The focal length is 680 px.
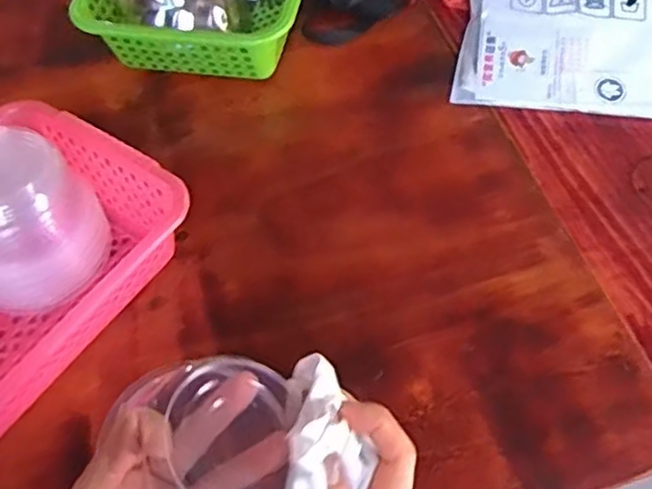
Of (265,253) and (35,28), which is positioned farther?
(35,28)

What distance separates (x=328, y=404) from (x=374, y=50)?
1.510ft

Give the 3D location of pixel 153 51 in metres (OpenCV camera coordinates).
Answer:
(-0.170, -0.193, 0.674)

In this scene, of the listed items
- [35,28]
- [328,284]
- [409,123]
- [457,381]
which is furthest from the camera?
[35,28]

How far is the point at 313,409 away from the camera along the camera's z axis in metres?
0.352

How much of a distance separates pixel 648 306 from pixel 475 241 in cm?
14.4

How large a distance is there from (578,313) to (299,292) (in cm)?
22.3

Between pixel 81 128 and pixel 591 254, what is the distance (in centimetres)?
44.3

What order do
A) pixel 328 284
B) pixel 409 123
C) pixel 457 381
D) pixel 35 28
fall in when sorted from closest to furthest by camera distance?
pixel 457 381 → pixel 328 284 → pixel 409 123 → pixel 35 28

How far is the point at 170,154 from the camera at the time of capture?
65.5 centimetres

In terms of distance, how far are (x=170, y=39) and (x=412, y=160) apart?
26.1 cm

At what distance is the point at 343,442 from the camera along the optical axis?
34.9 centimetres

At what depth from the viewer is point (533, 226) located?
0.576 meters

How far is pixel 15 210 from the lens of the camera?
51.0 cm

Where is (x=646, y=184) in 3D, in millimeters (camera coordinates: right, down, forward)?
(288, -54, 595)

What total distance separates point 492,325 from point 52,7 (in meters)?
0.620

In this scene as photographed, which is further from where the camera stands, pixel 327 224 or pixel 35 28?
pixel 35 28

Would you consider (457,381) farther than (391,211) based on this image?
No

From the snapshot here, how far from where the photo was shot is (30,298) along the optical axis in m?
0.557

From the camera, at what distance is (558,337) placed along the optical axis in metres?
0.519

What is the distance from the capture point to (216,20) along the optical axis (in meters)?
0.665

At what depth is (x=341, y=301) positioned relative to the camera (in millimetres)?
554

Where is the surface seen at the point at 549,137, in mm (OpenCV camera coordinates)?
(212, -101, 628)
